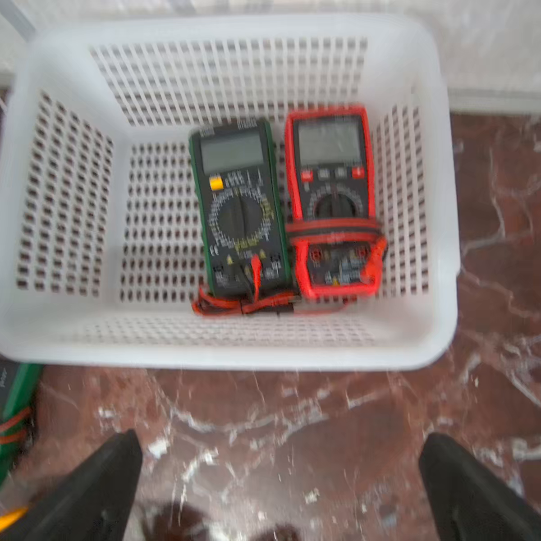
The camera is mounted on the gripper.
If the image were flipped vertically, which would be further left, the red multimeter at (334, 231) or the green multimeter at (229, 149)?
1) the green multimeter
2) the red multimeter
1)
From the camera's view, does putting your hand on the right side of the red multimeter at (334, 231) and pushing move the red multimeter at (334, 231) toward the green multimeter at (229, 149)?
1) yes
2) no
1)
